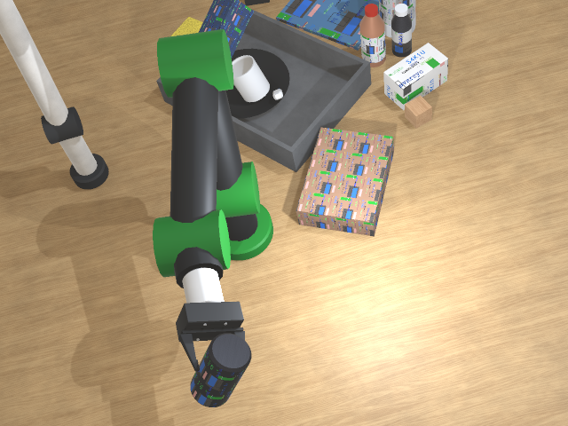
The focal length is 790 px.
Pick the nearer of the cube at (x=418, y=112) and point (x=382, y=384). point (x=382, y=384)
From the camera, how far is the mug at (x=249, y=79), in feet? 5.9
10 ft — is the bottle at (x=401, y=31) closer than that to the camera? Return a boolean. true
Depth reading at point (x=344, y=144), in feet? 5.6
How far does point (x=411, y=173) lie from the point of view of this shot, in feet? 5.6
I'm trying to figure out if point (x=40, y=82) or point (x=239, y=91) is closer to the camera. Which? point (x=40, y=82)
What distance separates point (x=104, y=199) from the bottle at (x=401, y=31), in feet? 2.6
